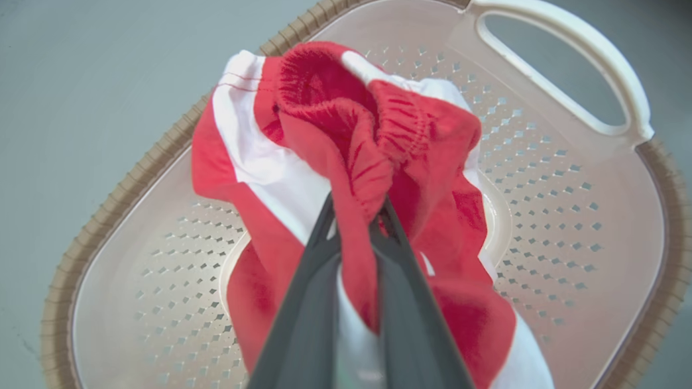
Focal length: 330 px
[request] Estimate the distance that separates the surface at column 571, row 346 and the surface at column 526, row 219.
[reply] About 4.3 inches.
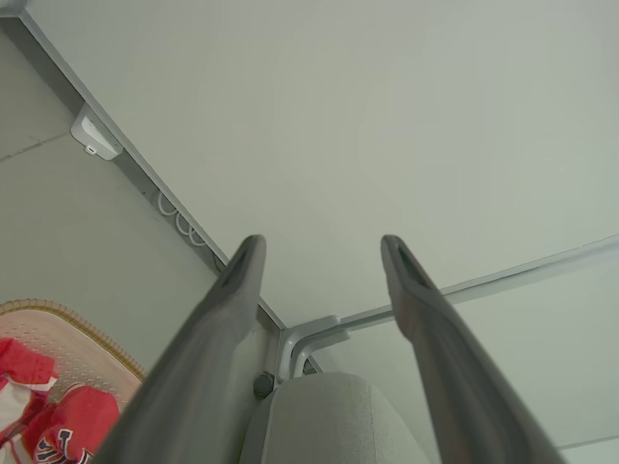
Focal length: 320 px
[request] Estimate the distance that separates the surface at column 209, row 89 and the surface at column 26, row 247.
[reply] About 15.2 inches.
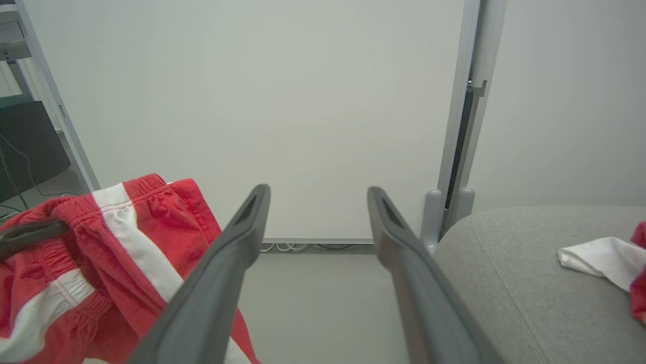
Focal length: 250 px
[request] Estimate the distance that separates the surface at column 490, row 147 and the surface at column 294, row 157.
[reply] About 18.5 inches.
